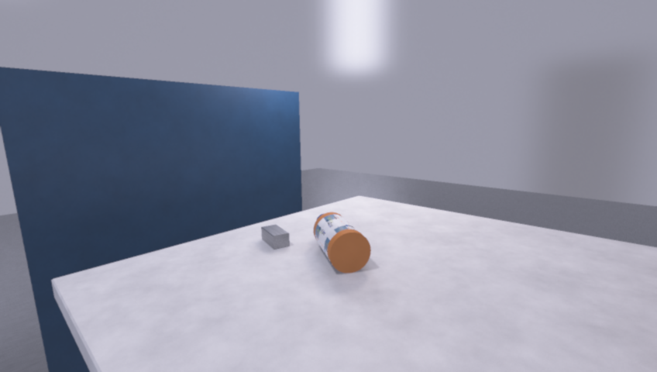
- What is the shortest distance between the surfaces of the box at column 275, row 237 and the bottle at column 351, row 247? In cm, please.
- 4 centimeters
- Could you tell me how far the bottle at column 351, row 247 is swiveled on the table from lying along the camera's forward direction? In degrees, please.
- 14°
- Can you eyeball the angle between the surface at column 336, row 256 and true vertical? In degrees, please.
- 0°
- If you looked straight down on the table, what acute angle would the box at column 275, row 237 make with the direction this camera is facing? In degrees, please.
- 31°
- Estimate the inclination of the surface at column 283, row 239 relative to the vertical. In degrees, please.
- 0°
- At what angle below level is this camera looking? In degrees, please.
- 11°
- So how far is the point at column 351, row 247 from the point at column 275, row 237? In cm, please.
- 16 centimeters
